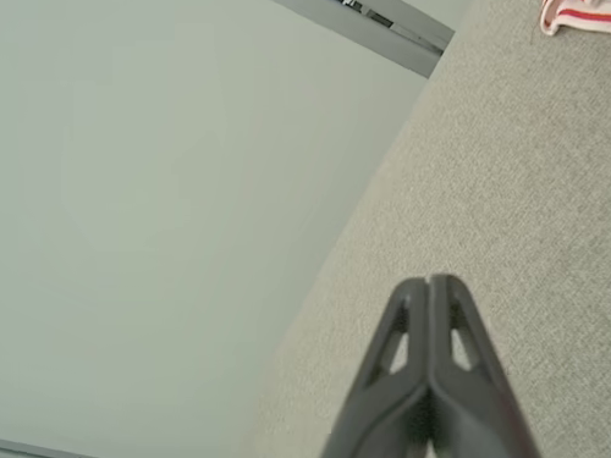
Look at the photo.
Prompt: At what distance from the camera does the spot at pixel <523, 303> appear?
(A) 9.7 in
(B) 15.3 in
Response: (A) 9.7 in

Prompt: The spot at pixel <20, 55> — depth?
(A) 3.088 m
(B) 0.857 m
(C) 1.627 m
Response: (B) 0.857 m

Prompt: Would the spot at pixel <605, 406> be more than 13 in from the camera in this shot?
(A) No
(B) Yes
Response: (A) No

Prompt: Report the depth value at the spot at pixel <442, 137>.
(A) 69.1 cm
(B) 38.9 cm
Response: (B) 38.9 cm

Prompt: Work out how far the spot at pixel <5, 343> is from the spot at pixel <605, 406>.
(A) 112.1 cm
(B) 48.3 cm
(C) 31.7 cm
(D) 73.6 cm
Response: (A) 112.1 cm

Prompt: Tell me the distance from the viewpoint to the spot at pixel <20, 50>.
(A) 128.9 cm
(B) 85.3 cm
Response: (B) 85.3 cm

